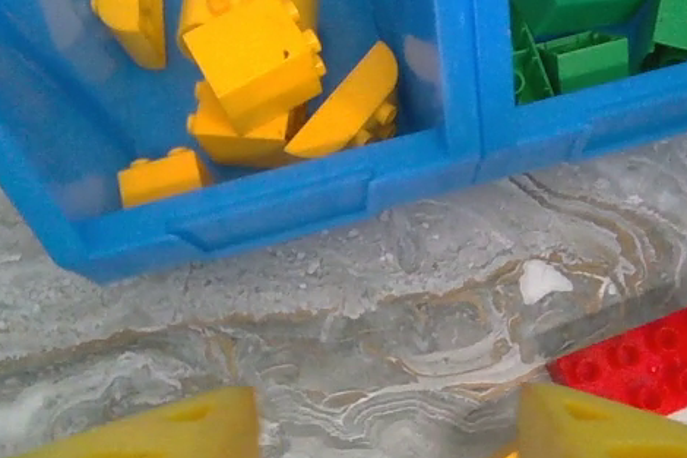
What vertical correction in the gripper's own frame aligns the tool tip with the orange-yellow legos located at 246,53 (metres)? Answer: Move the gripper 0.030 m up.
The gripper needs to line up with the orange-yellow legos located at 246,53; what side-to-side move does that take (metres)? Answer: About 0.050 m to the left, I think.
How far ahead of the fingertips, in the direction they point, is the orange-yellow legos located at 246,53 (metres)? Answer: 0.142 m ahead.
